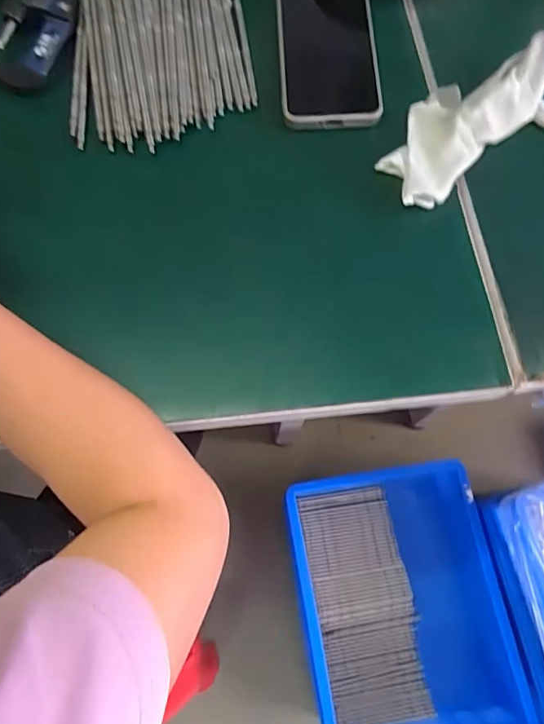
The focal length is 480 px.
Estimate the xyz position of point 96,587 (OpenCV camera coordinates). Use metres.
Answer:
(-0.065, 0.084, 0.174)

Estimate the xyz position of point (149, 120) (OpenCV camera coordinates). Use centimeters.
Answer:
(-9.1, -17.7, 36.1)

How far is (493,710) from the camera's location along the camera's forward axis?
760 millimetres

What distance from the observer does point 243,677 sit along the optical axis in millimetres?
914

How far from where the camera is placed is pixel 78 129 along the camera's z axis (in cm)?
36.0

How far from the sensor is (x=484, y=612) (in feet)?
2.65

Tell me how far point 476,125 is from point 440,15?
0.19m

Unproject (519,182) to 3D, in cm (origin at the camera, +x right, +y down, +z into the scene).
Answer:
(32.5, -23.5, 65.8)

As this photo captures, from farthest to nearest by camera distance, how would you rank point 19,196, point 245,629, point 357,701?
1. point 245,629
2. point 357,701
3. point 19,196

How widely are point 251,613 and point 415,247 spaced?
0.89 m

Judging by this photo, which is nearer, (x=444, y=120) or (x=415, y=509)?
(x=444, y=120)

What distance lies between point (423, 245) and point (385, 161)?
6.6cm

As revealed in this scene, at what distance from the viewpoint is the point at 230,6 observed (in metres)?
0.41

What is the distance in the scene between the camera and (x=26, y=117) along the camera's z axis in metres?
0.36

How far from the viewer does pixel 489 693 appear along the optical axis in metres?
0.78

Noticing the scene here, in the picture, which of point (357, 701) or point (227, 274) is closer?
point (227, 274)

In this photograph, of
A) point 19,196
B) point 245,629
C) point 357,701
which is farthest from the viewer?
point 245,629

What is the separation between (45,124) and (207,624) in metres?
0.96

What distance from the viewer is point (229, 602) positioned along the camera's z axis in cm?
101.0

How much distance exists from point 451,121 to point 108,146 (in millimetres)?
251

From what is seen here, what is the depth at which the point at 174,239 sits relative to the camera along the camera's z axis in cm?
36.5

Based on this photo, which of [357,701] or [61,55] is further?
[357,701]

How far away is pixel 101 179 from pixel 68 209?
0.03 m
